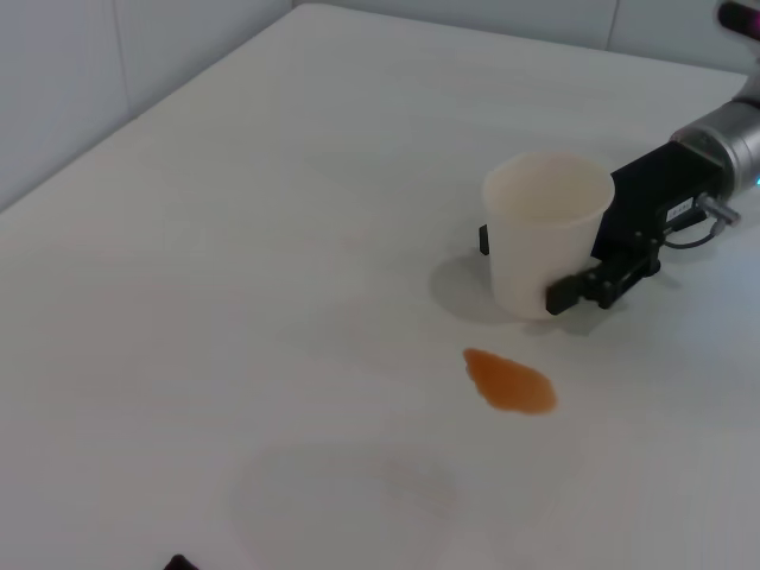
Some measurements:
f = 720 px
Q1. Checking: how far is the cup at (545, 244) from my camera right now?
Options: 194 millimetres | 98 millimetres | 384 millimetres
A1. 384 millimetres

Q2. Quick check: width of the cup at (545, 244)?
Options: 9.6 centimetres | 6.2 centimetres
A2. 6.2 centimetres

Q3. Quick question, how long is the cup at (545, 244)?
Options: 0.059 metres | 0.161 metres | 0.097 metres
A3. 0.097 metres

